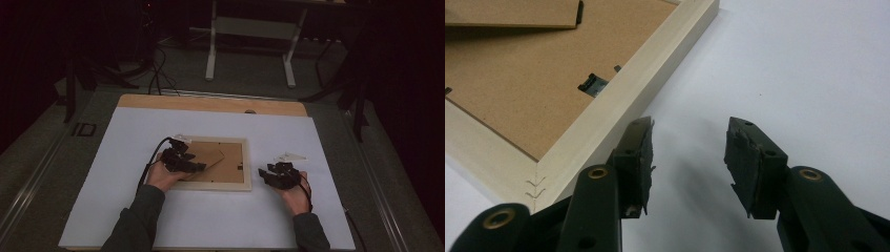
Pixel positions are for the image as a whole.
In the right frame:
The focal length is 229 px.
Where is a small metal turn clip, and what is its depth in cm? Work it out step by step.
Position in the image: (592, 84)
Edges: (585, 92), (600, 77)
Span in pixels = sqrt((600 - 585)**2 + (92 - 77)**2) = 21 px
True span ~ 1.4 cm
Distance = focal length * true span / span in pixels = 229 * 1.4 / 21 = 15.3 cm
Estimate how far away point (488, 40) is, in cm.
17.9
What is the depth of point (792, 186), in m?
0.065
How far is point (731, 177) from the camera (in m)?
0.128
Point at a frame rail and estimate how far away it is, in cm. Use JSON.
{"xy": [655, 68], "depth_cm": 14.6}
